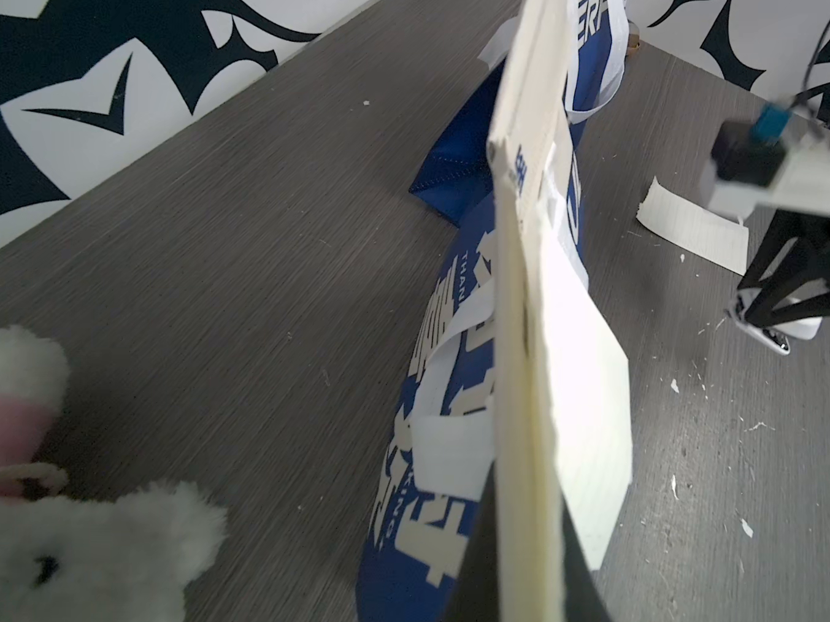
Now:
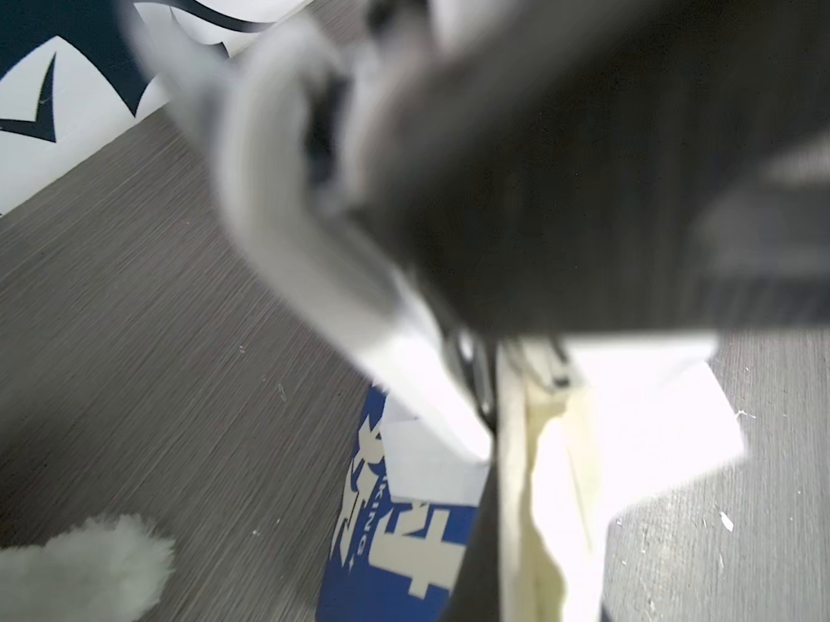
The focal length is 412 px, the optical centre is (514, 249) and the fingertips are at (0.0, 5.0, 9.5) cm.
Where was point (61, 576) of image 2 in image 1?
[134, 529]
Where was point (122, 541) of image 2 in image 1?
[182, 506]
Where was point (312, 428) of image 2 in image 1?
[353, 413]
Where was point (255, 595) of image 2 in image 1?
[299, 567]
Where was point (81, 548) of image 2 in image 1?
[148, 507]
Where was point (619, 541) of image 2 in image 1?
[642, 540]
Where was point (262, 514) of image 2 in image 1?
[306, 491]
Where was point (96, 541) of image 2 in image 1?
[159, 503]
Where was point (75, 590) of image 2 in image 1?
[146, 543]
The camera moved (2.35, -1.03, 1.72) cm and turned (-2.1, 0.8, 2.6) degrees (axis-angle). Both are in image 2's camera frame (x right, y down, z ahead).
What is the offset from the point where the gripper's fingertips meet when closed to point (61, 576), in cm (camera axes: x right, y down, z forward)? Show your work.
In image 1: (134, 529)
Lens distortion: small
With the camera's turn undone = (134, 529) rotated by (2.1, -0.8, -2.6) degrees = (145, 527)
Disparity in x = 145 − 61 = 84 px
Pixels from centre = 145 − 514 = -369 px
Depth = (focal length × move right − pixels from centre × move ahead) ÷ disparity = (412 × 2.35 − (-369) × 1.72) ÷ 84 = (968.2 − (-634.68)) ÷ 84 = 1602.88 ÷ 84 = 19.1 cm
Right of the camera ≈ -21.0 cm
Down from the camera ≈ 14.2 cm
Offset = (right, down, depth) − fingertips = (-21.0, 14.2, 19.1) − (0.0, 5.0, 9.5) = (-21.0, 9.2, 9.6) cm
Between the fingers? no
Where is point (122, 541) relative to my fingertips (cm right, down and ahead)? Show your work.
In image 1: (182, 506)
Lens distortion: small
With the camera's turn undone = (182, 506) rotated by (2.1, -0.8, -2.6) degrees = (192, 503)
Disparity in x = 192 − 122 = 70 px
Pixels from centre = 192 − 514 = -322 px
Depth = (focal length × move right − pixels from centre × move ahead) ÷ disparity = (412 × 2.35 − (-322) × 1.72) ÷ 70 = (968.2 − (-553.84)) ÷ 70 = 1522.04 ÷ 70 = 21.7 cm
Right of the camera ≈ -20.7 cm
Down from the camera ≈ 14.5 cm
Offset = (right, down, depth) − fingertips = (-20.7, 14.5, 21.7) − (0.0, 5.0, 9.5) = (-20.7, 9.5, 12.2) cm
Between the fingers? no
